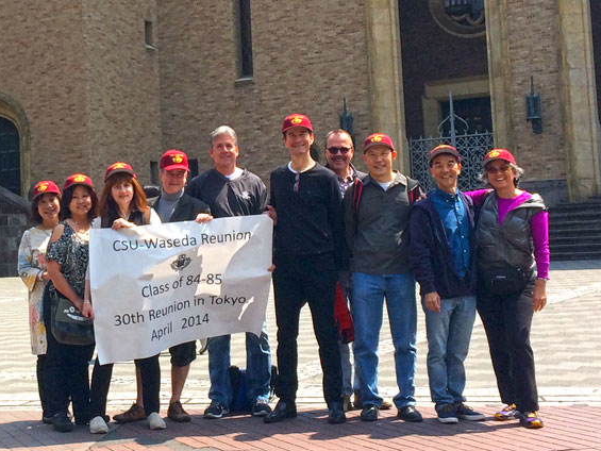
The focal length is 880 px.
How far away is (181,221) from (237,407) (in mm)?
1473

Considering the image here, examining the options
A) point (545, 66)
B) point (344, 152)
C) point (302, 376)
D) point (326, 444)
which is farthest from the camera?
point (545, 66)

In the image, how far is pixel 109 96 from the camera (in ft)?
81.1

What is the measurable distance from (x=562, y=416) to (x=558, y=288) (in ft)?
27.7

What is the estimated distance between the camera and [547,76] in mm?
22291

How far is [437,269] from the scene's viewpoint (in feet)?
19.9

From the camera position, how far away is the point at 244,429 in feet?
19.9

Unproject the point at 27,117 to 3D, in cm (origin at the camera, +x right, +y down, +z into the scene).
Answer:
(-773, -305, 2488)

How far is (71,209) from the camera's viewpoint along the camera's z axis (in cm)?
630

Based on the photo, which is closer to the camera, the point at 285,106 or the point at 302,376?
the point at 302,376

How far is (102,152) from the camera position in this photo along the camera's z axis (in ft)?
79.7

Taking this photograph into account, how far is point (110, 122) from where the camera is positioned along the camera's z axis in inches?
972

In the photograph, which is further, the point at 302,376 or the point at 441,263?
the point at 302,376

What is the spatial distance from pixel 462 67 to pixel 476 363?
20208 millimetres

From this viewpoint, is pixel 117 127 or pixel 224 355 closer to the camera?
pixel 224 355

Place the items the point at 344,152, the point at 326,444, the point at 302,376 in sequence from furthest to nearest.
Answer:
the point at 302,376
the point at 344,152
the point at 326,444

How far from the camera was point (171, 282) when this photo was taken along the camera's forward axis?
6419mm

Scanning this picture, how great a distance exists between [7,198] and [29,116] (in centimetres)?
315

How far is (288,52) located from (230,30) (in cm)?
207

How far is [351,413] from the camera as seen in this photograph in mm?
6480

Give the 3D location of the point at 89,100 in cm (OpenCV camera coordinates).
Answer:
(-573, -340, 2396)

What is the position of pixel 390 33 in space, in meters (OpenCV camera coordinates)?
(2.44, -5.18, 23.90)

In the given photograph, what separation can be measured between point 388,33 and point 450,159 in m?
18.4
